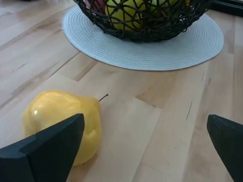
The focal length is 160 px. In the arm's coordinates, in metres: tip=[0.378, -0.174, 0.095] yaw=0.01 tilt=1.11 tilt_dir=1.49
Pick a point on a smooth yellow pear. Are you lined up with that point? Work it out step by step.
Smooth yellow pear: at (57, 108)
Where the gripper would land if lowered straight down: (126, 170)
Offset right in the image ≈ -0.073 m
Offset up in the image ≈ 0.029 m
Image right, in the arm's axes = (cos(yaw), sin(yaw)) = (cos(0.01), sin(0.01)) = (1.000, 0.010)
Image up, in the arm's axes = (-sin(yaw), cos(yaw)) = (-0.010, 1.000)
Move = offset right × image right + offset up × image up = -0.073 × (1.000, 0.010) + 0.029 × (-0.010, 1.000) = (-0.073, 0.028) m
New position = tip + move = (0.378, -0.174) + (-0.073, 0.028) = (0.305, -0.146) m
Distance to move = √((-0.073)² + 0.028²) = 0.078 m
Lined up (within 0.02 m)? 0.078 ≥ 0.02, so no
